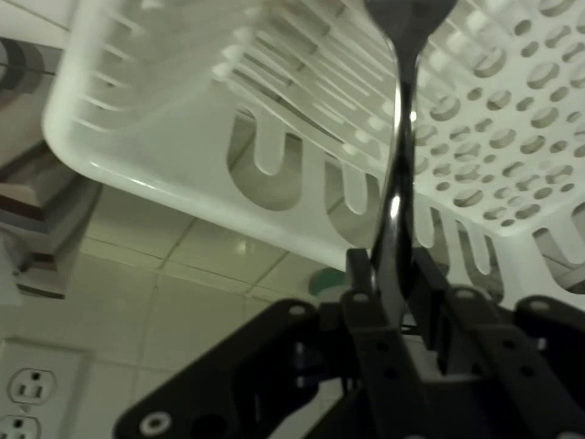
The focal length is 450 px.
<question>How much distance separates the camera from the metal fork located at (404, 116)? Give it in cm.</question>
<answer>~14.4 centimeters</answer>
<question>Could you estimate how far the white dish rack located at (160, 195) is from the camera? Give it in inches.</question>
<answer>~10.0 inches</answer>
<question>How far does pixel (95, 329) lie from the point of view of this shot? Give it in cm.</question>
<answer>~45.0 centimeters</answer>
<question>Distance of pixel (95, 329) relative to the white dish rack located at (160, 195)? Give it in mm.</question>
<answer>~260 millimeters</answer>
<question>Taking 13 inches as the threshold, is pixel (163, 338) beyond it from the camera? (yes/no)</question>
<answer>Yes</answer>
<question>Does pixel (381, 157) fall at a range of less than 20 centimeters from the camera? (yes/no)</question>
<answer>No</answer>
